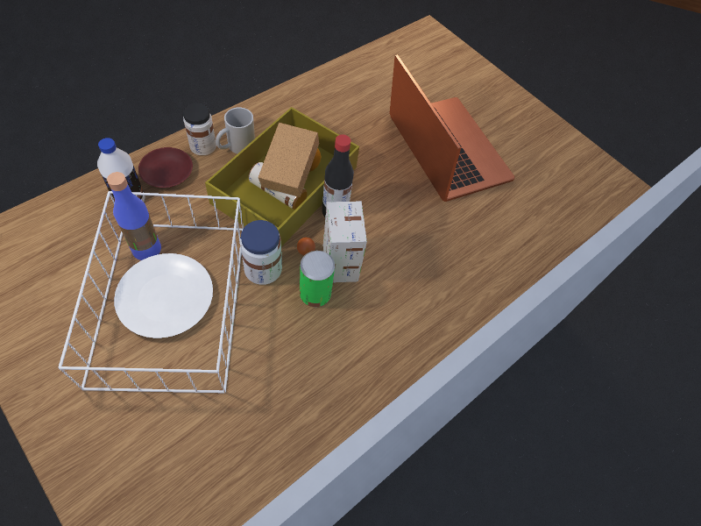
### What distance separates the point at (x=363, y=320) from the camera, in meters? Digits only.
1.10

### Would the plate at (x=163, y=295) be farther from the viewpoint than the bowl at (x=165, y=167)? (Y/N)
N

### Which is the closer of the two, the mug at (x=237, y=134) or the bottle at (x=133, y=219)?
bottle

